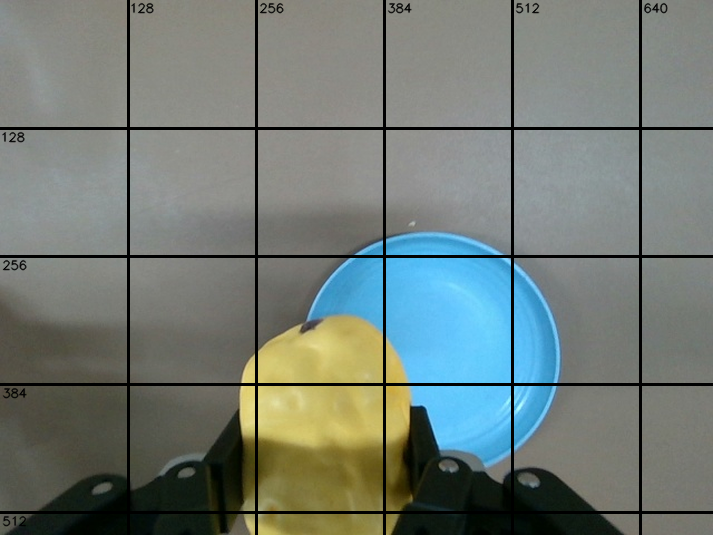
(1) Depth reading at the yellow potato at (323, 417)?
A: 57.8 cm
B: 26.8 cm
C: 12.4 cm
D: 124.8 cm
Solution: C
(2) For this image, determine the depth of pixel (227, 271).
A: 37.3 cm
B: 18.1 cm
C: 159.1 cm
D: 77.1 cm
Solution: A
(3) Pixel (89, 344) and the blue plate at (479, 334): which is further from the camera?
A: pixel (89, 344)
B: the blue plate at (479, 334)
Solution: A
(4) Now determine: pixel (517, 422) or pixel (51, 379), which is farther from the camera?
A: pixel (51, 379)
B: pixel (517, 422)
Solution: A
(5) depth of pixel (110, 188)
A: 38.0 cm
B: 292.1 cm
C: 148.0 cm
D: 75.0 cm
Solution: A
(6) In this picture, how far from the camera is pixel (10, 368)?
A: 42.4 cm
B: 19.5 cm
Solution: A
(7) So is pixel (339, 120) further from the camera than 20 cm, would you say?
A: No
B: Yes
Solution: B
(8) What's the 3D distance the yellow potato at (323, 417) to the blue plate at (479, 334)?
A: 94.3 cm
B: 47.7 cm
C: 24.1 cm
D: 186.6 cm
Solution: C
